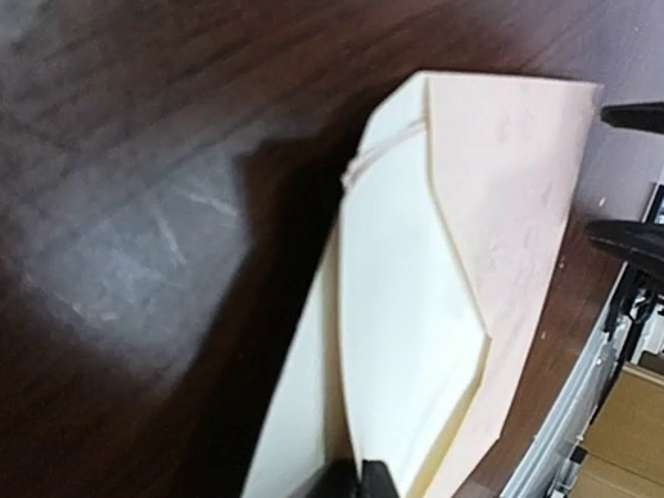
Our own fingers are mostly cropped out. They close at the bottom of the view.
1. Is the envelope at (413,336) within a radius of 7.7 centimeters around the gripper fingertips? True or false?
True.
